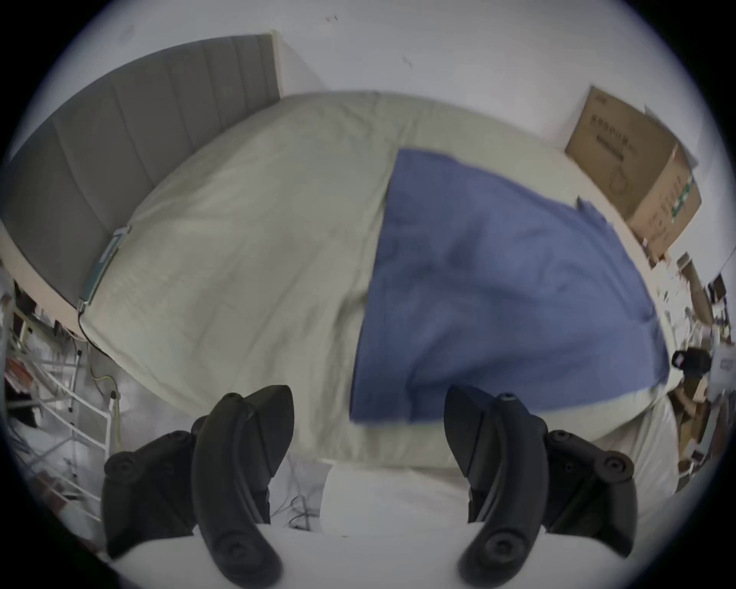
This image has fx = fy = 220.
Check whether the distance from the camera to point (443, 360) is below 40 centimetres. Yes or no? Yes.
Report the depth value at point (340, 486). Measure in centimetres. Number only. 11.4
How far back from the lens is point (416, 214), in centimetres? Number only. 23.4
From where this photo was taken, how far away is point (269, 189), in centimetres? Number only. 25.2
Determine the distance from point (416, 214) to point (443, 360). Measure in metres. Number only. 0.163
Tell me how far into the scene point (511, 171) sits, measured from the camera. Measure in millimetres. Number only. 338
